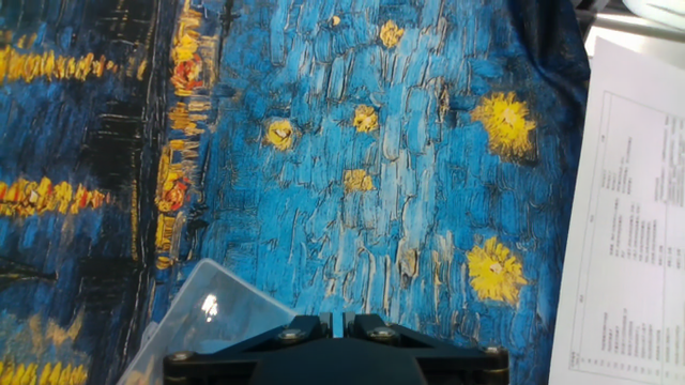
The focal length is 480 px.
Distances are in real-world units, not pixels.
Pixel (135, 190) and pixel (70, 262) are 7.0cm apart.
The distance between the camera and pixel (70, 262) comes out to 36.3cm.
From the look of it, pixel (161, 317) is 35.6cm from the camera.
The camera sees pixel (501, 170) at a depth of 39.2cm.
